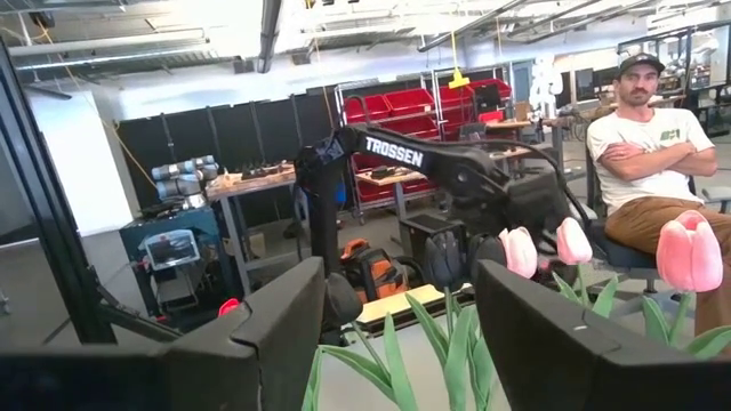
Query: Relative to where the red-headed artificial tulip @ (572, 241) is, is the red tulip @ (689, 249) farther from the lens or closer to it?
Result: Closer.
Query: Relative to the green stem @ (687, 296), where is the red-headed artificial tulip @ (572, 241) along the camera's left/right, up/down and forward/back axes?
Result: 6 mm to the left, 25 mm up, 125 mm forward.
